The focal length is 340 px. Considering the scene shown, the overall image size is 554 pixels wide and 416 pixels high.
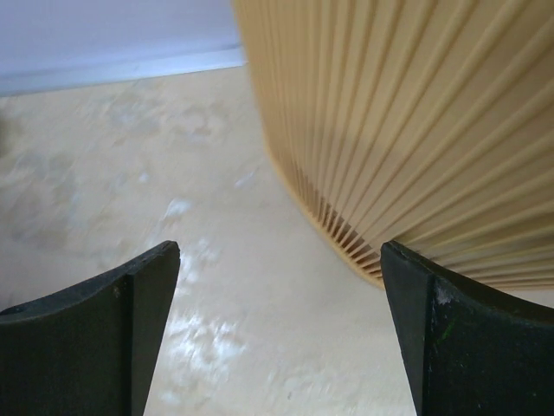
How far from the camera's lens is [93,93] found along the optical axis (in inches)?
14.15

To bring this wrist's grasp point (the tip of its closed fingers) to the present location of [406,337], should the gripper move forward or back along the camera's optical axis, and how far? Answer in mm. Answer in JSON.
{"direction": "back", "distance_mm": 27}

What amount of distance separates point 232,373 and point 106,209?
0.20 m

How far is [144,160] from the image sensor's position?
1.107 ft

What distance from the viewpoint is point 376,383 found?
275 mm

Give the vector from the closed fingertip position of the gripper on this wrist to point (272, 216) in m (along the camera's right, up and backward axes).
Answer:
(-0.008, 0.013, -0.161)

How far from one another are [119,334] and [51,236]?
304mm

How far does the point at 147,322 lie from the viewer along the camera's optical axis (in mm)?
115

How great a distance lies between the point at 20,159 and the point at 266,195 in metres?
0.27

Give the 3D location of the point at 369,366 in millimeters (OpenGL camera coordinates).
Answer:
(71, -126, -277)

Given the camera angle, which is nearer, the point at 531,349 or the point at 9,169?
the point at 531,349

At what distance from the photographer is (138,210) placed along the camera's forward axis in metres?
0.33

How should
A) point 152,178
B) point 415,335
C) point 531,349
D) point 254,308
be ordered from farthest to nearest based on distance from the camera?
point 152,178, point 254,308, point 415,335, point 531,349

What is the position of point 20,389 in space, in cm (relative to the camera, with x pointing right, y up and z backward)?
(-4.9, -3.3, -6.3)

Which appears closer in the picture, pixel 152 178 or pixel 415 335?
pixel 415 335

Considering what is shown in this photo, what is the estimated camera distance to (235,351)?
0.965 feet

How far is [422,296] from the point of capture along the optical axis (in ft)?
0.35

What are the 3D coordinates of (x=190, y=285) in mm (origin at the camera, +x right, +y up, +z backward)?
(-85, -66, -309)

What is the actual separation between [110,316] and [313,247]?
0.22 m

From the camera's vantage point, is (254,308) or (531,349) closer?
(531,349)

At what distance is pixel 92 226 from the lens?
33.3cm

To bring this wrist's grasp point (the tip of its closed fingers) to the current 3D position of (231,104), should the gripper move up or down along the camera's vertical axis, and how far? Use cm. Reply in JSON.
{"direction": "up", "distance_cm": 12.2}

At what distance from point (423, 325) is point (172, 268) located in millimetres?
98

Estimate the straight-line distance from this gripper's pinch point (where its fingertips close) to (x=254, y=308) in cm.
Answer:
16.5

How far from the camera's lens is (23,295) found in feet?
1.08

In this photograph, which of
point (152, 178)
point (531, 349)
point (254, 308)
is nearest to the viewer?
point (531, 349)

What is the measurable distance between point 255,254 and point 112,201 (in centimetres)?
15.4
